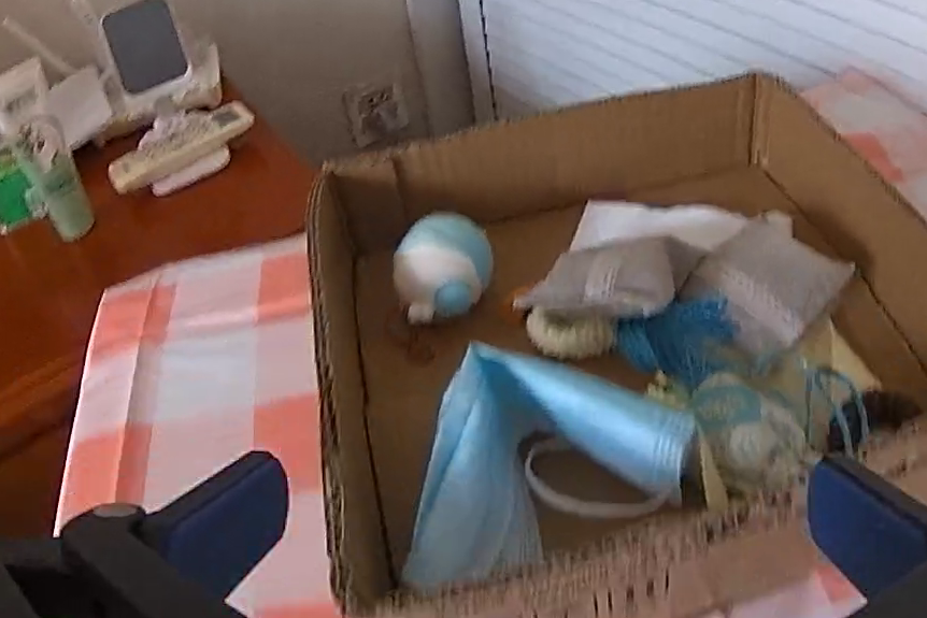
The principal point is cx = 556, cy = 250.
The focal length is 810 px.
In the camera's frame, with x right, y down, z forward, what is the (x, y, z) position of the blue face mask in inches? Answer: (-0.9, 3.3, 9.9)
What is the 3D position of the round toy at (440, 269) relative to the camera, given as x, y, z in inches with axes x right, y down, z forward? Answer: (-1.9, 0.0, 13.7)
